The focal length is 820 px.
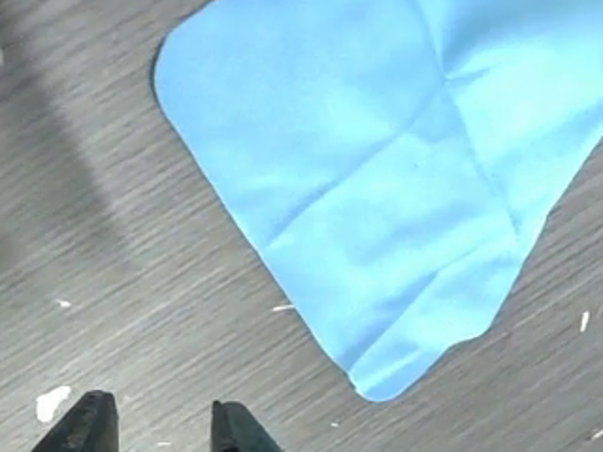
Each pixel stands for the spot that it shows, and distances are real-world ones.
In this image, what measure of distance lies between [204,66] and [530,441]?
207 mm

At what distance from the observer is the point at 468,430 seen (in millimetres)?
283

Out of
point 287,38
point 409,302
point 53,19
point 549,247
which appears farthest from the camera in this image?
point 549,247

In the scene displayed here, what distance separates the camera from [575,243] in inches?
10.41

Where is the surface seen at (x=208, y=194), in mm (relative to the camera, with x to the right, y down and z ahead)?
(-21, -7, 182)

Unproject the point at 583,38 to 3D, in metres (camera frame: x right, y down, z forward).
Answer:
(0.069, -0.046, 0.224)

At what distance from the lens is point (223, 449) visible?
4.36 inches

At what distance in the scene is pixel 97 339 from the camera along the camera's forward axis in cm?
18.2

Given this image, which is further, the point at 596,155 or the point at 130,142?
the point at 596,155

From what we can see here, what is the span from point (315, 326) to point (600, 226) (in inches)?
4.02

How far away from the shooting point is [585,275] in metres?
0.275

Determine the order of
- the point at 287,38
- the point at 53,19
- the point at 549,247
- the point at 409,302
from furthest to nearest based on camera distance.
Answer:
the point at 549,247 > the point at 409,302 > the point at 287,38 > the point at 53,19

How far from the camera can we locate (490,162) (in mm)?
227

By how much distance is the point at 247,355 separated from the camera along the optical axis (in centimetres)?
21.1

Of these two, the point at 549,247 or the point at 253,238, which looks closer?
the point at 253,238

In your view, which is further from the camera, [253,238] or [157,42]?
[253,238]

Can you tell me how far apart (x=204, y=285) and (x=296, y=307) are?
0.099 feet

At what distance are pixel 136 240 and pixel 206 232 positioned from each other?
1.7 centimetres

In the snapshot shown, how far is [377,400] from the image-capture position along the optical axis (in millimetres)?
247

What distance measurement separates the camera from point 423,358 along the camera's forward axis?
249 millimetres

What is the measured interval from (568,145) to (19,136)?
154 millimetres

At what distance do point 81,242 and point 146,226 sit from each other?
0.015m

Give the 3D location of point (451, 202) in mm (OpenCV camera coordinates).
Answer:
(38, -6, 225)
